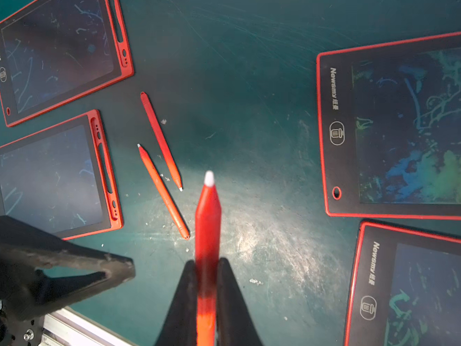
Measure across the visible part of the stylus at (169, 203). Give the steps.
True size ≈ 11.8 cm
Edge pixels: (138, 144), (188, 239)
Apparent size = sqrt((188 - 138)^2 + (239 - 144)^2) = 107 px
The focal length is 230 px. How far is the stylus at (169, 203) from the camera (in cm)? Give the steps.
Distance from the camera = focal length * true size / apparent size = 230 * 11.8 / 107 = 25.4 cm
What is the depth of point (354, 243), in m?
0.220
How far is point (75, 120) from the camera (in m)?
0.307
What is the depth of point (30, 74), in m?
0.329
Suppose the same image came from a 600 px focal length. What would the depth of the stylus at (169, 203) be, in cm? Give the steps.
Distance from the camera = focal length * true size / apparent size = 600 * 11.8 / 107 = 66.2 cm
